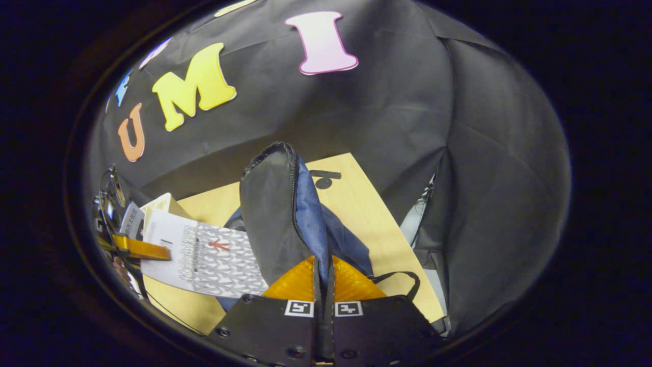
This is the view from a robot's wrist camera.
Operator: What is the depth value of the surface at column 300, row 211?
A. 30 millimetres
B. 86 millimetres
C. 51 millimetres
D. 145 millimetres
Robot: D
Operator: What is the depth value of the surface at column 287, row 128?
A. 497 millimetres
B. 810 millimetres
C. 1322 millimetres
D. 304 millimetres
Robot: A
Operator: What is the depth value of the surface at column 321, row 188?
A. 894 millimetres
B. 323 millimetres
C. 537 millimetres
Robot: C
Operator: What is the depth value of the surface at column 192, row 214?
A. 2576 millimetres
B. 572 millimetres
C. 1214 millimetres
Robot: B
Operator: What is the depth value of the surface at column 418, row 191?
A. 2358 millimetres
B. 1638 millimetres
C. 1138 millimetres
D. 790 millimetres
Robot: D
